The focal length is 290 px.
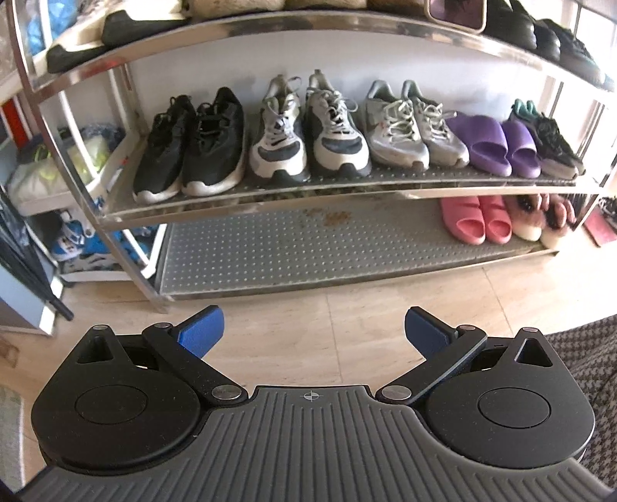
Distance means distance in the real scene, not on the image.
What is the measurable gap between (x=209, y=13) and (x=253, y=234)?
1.785 feet

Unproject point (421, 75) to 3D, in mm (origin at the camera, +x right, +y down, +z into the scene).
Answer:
(272, -419, 602)

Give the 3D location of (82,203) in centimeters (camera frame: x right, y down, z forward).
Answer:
(-36.5, -6.0, 34.4)

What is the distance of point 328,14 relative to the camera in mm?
247

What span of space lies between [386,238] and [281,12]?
57.7 centimetres

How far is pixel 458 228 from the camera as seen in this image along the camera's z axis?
697 mm

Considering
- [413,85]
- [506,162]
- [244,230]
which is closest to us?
[506,162]

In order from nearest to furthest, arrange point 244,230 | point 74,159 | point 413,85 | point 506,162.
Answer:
1. point 74,159
2. point 506,162
3. point 413,85
4. point 244,230

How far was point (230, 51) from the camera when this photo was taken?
1.626ft

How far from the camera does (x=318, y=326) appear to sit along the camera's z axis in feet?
2.021

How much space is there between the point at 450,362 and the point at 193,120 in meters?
0.488

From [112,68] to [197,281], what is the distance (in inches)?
19.72

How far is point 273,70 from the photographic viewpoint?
548 mm

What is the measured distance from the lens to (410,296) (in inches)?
26.11

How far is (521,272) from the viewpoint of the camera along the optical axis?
700 millimetres

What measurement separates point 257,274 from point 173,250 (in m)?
0.245

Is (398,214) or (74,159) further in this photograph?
(398,214)

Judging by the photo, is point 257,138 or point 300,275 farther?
point 300,275

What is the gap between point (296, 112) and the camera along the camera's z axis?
1.470 feet

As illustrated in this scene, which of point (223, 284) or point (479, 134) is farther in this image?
point (223, 284)

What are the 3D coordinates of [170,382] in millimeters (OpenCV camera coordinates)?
(-36, 35, 60)

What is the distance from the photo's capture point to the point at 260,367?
0.554 metres

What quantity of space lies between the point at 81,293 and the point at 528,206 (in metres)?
1.340
